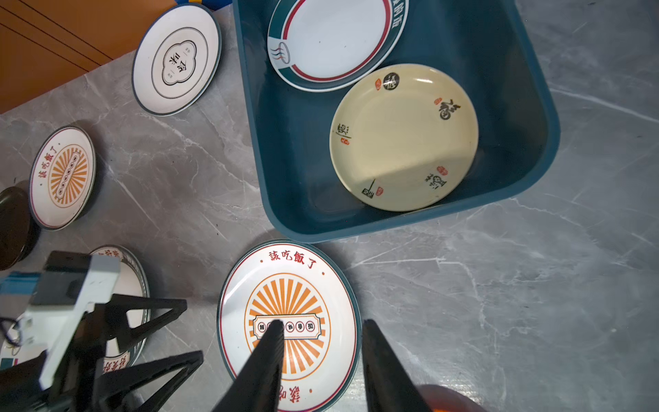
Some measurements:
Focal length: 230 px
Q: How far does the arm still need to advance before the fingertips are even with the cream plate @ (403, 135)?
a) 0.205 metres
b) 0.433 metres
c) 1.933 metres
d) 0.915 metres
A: a
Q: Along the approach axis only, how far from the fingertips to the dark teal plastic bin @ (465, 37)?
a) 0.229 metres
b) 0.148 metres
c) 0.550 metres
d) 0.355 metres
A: a
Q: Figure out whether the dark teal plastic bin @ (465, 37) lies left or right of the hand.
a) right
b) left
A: a
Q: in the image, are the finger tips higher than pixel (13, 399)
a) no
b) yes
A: b
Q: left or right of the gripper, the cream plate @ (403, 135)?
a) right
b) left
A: a
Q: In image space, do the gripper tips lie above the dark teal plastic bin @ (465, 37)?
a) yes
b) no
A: b
